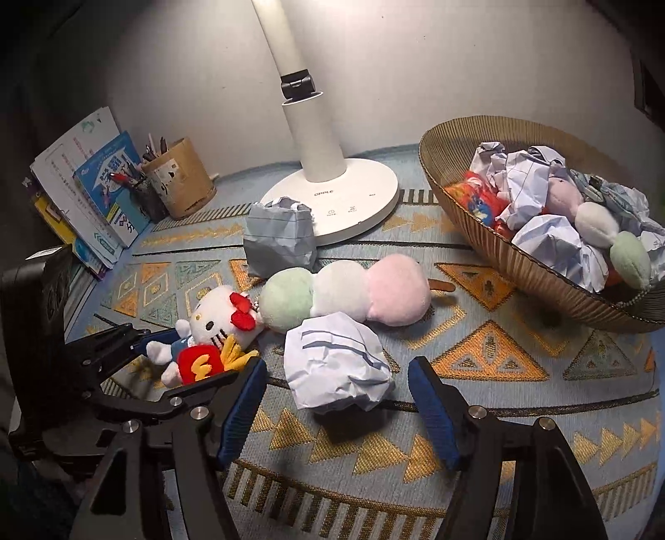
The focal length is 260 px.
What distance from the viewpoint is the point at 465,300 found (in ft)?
0.531

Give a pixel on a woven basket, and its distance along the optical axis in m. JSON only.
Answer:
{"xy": [499, 245], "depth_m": 0.101}

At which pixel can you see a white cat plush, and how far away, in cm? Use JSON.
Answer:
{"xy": [216, 328], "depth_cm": 15.6}

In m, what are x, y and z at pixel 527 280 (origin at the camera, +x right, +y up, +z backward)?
(0.095, 0.007, -0.101)

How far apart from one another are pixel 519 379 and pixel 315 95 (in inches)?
11.48

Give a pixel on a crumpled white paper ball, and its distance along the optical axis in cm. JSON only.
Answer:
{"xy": [339, 370], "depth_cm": 11.4}

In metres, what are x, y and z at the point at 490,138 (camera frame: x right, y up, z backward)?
(0.170, 0.172, -0.205)

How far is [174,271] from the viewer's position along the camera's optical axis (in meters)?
0.276

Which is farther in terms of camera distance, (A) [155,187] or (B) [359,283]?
(A) [155,187]

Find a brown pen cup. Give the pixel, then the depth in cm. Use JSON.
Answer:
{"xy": [179, 183], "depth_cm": 31.9}

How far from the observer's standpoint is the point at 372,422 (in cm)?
13.1

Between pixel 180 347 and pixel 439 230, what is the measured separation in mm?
230

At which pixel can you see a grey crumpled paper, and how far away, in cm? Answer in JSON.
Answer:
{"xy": [281, 241], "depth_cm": 18.1}

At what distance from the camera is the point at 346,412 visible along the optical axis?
138 millimetres

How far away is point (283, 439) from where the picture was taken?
0.135 metres

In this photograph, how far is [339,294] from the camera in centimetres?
15.6

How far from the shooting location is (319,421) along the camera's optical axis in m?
0.138

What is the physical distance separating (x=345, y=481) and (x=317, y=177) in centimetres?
28.3

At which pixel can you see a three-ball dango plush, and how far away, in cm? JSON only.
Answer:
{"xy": [345, 291], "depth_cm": 15.6}

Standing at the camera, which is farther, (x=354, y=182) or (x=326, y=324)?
(x=354, y=182)

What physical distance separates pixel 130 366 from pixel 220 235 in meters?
0.192

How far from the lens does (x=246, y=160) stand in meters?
0.359

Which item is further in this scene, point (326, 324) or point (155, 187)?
point (155, 187)
